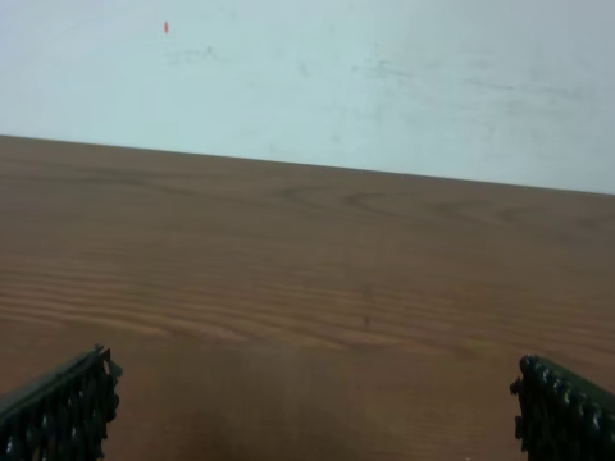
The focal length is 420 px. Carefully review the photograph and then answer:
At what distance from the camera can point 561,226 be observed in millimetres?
528

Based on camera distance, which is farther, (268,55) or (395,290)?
(268,55)

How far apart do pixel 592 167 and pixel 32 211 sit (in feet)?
2.458

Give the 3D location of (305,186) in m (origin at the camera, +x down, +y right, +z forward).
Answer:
(-0.059, -0.002, 0.560)

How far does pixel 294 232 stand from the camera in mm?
459

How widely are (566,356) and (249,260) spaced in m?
0.291

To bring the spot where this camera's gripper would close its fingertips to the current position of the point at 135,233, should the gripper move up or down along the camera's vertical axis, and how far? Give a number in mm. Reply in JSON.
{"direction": "up", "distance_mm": 31}

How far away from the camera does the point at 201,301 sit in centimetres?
35.4

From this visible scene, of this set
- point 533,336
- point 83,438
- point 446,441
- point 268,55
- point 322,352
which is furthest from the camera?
point 268,55

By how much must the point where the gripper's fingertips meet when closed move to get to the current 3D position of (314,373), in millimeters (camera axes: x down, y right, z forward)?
(69, 2, 205)

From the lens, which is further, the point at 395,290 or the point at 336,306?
the point at 395,290

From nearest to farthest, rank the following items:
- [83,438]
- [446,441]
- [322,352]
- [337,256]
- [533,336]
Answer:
[83,438] → [446,441] → [322,352] → [533,336] → [337,256]

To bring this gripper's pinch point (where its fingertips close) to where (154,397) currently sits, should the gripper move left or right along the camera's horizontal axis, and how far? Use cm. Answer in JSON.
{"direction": "left", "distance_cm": 10.3}

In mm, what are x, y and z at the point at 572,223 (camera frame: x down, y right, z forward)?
(-10, 354, 538)

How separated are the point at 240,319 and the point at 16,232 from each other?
0.831ft

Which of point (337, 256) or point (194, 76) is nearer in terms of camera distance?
point (337, 256)

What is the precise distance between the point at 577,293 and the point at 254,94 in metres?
0.457

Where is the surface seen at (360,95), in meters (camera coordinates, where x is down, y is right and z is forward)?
(-0.185, 0.073, 0.566)

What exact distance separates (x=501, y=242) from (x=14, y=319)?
1.571ft

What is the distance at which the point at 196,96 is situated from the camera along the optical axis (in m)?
0.577

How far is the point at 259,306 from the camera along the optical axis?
355 mm

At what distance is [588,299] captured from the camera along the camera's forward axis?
1.318 ft

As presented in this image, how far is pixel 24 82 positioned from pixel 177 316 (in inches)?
17.96

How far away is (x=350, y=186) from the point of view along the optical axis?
0.571 metres

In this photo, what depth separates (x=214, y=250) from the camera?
0.419m

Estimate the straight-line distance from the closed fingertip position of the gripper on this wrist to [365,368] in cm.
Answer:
22.7

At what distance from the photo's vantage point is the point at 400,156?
609mm
